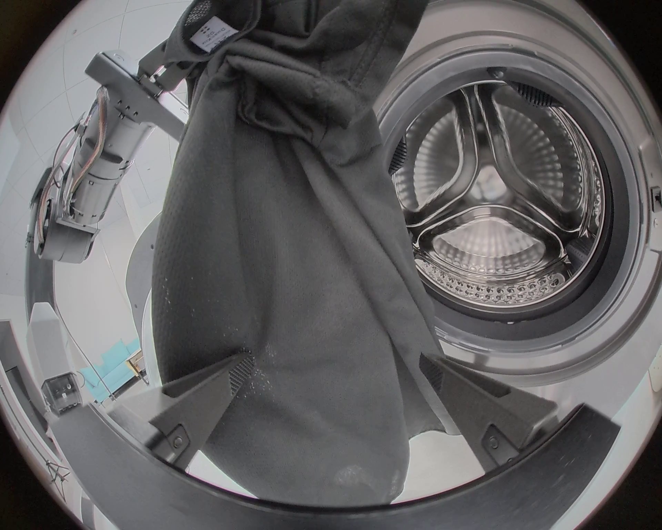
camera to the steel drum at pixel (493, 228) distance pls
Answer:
Roughly 0.330 m from the viewpoint.
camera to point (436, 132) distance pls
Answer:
Roughly 0.318 m from the viewpoint.
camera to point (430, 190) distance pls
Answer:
Roughly 0.399 m from the viewpoint.
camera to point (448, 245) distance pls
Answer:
Roughly 0.435 m from the viewpoint.
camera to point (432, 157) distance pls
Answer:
Roughly 0.357 m from the viewpoint.
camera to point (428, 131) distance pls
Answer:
Roughly 0.330 m from the viewpoint.
